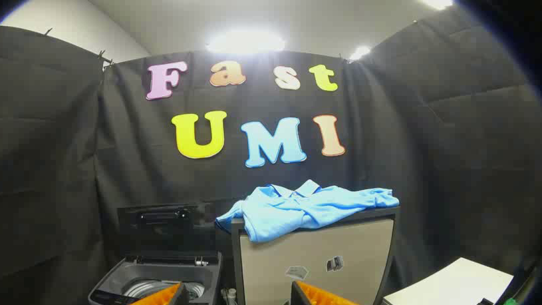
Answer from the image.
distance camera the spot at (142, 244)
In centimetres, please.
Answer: It's 64.2 cm away.
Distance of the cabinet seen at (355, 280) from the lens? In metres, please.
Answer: The cabinet seen at (355, 280) sits about 0.400 m away.
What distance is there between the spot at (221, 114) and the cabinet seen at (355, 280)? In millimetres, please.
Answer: Roughly 1182 mm.
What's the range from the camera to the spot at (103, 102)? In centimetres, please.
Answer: Approximately 101.6 cm.
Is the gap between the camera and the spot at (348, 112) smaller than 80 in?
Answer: Yep
